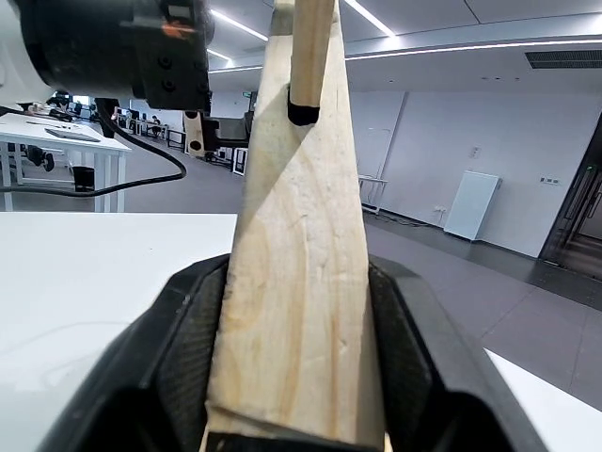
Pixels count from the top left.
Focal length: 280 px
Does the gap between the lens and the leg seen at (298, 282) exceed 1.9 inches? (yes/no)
Yes.

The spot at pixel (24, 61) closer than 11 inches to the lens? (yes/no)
Yes.

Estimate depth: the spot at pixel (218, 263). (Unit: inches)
3.2 inches.

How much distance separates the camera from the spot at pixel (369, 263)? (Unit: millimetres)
83 millimetres.

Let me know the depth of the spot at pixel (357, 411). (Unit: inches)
2.6 inches.

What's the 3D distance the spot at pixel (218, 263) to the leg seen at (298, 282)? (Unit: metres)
0.023 metres.

